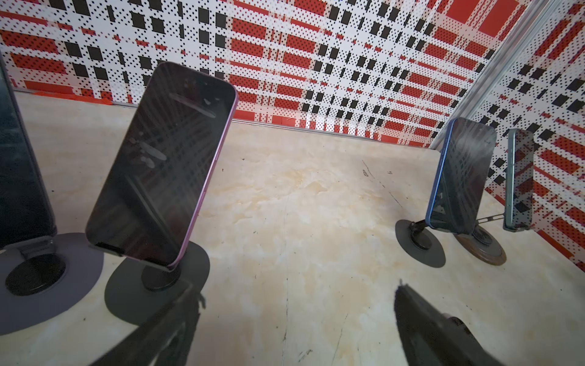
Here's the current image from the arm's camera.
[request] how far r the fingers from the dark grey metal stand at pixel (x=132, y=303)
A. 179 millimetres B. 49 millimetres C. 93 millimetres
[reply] A
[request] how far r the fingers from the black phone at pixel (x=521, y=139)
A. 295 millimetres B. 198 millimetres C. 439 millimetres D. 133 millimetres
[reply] C
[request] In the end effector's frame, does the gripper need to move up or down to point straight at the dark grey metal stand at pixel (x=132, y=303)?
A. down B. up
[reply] A
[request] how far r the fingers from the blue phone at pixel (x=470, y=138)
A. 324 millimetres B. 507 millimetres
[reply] A
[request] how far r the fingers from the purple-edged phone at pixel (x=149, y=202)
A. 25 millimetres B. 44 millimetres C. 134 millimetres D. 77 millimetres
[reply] C
